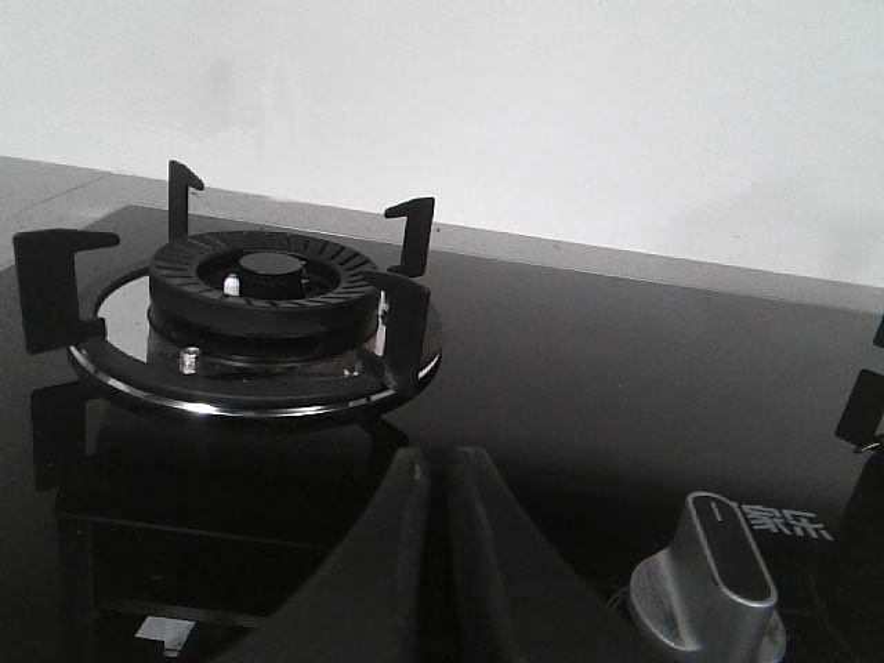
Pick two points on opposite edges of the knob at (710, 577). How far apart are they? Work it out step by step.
Actual size ≈ 3.9 cm
Endpoints: (631, 577), (771, 577)
Size in pixels = 771 - 631 = 140 px
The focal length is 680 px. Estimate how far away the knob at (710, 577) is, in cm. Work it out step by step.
Distance = focal length * actual size / size in pixels = 680 * 3.9 / 140 = 18.9 cm
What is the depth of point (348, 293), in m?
0.320
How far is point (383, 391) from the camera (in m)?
0.293
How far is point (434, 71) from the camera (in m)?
0.552
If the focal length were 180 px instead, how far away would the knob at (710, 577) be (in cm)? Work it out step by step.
Distance = focal length * actual size / size in pixels = 180 * 3.9 / 140 = 5.0 cm
